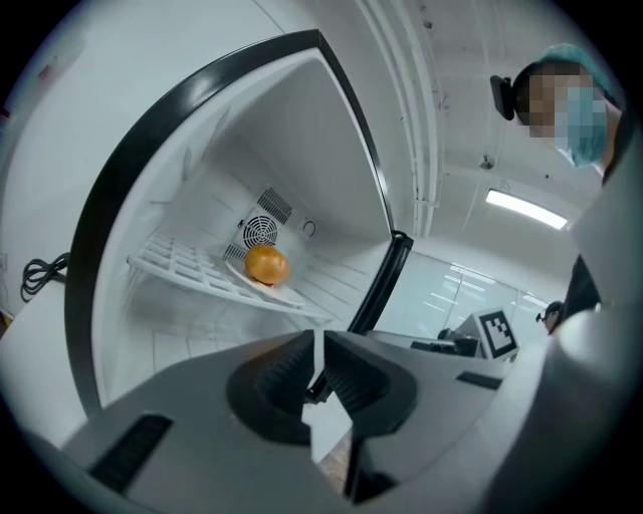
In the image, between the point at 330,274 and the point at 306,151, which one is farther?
the point at 330,274

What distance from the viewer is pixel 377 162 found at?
19.6 centimetres

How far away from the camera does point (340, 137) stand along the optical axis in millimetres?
164

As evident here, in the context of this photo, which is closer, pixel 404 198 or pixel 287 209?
pixel 287 209

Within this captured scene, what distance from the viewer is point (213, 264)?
0.20m

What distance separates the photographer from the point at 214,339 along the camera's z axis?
26.6cm

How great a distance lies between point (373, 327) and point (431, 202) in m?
2.34

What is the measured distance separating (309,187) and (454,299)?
10.595 feet

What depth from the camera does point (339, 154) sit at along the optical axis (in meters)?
0.19

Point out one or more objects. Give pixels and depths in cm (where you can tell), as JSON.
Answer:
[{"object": "white plate", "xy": [287, 296]}, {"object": "wire shelf", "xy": [170, 262]}, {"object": "food", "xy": [267, 264], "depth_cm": 22.7}]

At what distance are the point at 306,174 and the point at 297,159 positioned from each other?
0.04 meters

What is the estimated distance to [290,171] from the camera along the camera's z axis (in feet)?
0.91

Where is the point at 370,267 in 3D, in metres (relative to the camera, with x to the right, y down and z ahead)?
(0.115, 0.023, 0.353)

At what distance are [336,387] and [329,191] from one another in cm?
30.2

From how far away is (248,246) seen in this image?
0.30 metres

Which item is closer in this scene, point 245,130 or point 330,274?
point 245,130

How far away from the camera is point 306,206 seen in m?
0.38

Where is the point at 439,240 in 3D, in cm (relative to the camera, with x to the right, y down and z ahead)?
(235.3, -35.5, 259.2)
